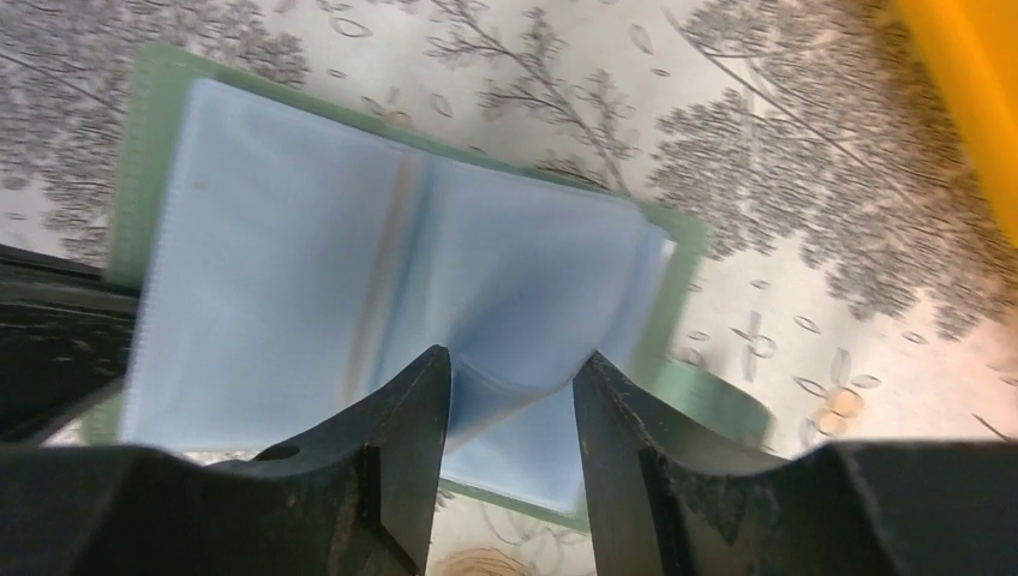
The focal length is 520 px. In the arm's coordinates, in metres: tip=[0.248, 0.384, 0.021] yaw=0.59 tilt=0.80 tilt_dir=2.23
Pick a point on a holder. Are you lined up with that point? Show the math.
Holder: at (276, 301)
Going straight down, the gripper lands at: (511, 357)
Offset right in the image ≈ -0.069 m
Offset up in the image ≈ 0.016 m
Image right, in the arm's axes = (cos(yaw), sin(yaw)) = (cos(0.59), sin(0.59)) = (0.831, 0.556)
Image up, in the arm's axes = (-sin(yaw), cos(yaw)) = (-0.556, 0.831)
Move = offset right * image right + offset up * image up = -0.069 * (0.831, 0.556) + 0.016 * (-0.556, 0.831) = (-0.066, -0.025) m
New position = tip + move = (0.248, 0.384) + (-0.066, -0.025) = (0.182, 0.359) m
Length of the move = sqrt((-0.066)^2 + (-0.025)^2) = 0.071 m
Lined up (within 0.02 m)? 0.071 >= 0.02, so no
